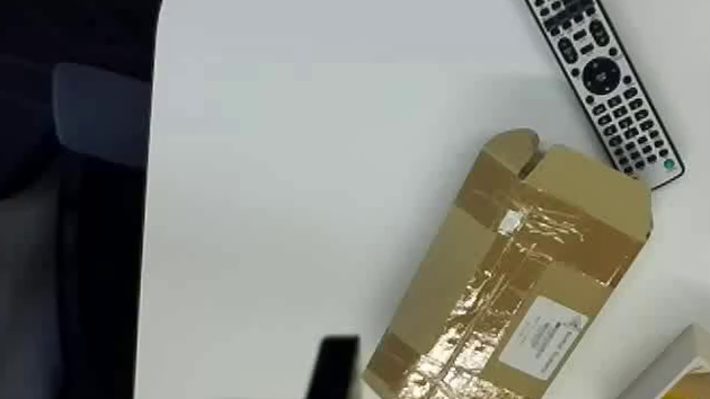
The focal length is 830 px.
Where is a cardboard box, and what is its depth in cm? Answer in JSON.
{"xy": [542, 235], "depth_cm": 66.7}
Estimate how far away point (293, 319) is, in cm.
84.5
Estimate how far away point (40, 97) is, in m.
2.011
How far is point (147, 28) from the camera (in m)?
1.888
